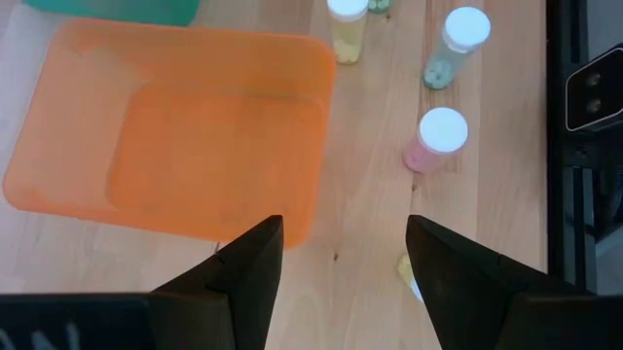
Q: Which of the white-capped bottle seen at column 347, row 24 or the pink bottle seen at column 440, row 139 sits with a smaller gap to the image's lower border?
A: the pink bottle
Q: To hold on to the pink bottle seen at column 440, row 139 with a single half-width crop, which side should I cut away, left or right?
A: left
